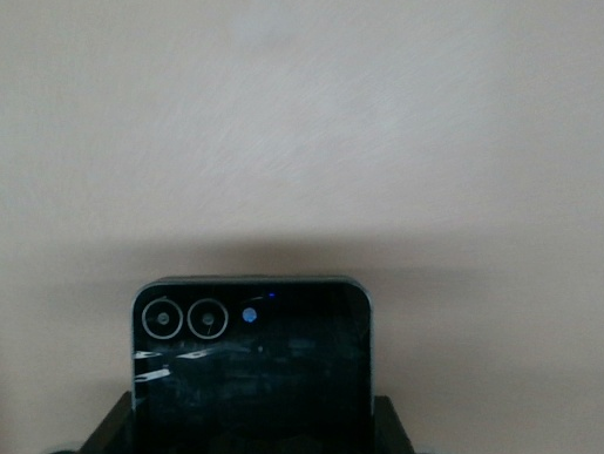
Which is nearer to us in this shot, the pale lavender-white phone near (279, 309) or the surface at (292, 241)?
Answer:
Not found
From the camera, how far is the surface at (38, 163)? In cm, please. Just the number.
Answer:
17.8
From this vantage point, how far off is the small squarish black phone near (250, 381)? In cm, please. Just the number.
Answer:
13.0
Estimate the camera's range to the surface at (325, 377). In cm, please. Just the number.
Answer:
13.1
